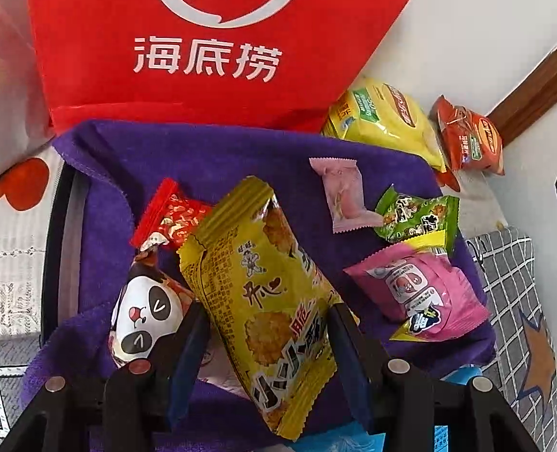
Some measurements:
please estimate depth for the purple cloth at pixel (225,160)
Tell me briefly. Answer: Approximately 21.9cm.
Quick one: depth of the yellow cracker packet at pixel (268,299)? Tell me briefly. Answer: About 9.1cm from the camera.
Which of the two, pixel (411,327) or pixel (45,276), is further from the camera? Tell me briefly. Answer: Probably pixel (411,327).
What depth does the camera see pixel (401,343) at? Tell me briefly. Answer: 18.7cm, roughly.
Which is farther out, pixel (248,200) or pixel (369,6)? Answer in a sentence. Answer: Pixel (369,6) sits farther back.
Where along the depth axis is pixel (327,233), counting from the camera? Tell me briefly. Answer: About 23.4cm from the camera.
